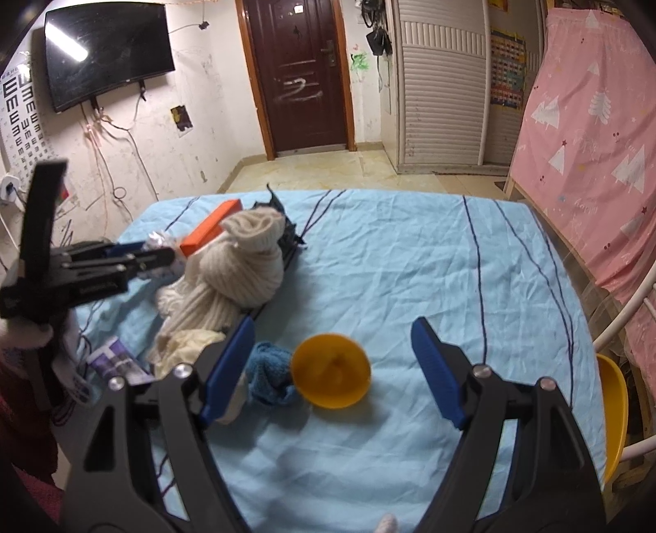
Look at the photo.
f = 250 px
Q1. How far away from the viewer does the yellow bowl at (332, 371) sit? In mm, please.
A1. about 125 mm

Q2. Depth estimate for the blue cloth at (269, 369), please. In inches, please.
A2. about 4.9 in

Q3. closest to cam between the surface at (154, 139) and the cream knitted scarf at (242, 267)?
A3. the cream knitted scarf at (242, 267)

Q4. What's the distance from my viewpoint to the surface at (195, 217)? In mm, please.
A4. about 302 mm

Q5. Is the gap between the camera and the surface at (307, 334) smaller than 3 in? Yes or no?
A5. no

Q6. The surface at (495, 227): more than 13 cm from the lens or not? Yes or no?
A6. yes

